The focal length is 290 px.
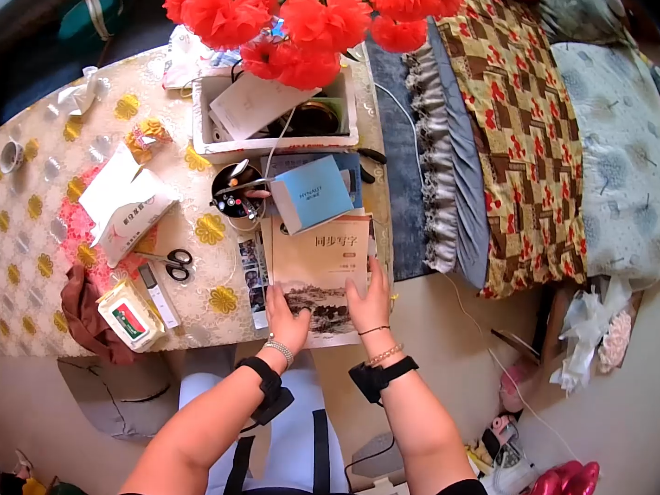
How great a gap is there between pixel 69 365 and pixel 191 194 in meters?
1.036

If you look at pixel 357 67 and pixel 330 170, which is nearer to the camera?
pixel 330 170

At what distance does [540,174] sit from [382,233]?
2.221 ft

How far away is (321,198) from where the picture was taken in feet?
1.449

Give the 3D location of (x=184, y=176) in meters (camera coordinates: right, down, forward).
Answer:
(-0.289, -0.150, 0.512)

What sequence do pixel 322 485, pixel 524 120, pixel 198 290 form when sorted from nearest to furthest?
1. pixel 322 485
2. pixel 198 290
3. pixel 524 120

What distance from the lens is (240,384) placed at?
1.040ft

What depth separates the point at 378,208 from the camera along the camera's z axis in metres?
0.621

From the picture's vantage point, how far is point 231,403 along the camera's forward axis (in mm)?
287

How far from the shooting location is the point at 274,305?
465mm

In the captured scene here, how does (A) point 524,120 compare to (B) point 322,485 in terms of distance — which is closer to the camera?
(B) point 322,485

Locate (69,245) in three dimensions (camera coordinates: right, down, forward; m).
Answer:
(-0.587, -0.020, 0.448)

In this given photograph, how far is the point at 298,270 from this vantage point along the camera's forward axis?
0.533 metres

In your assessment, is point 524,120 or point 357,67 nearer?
point 357,67

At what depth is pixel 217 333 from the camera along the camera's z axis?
58.3 cm

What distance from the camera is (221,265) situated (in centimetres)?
56.1

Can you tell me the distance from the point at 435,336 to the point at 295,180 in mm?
1191

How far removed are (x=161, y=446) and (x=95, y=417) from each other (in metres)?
1.220

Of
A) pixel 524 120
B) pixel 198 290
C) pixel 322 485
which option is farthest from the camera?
pixel 524 120

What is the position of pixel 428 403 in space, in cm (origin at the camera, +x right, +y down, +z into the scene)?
(14.8, 21.8, 34.8)

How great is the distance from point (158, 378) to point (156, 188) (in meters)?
0.829

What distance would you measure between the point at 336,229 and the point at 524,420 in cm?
214.4

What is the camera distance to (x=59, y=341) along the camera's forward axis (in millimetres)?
469
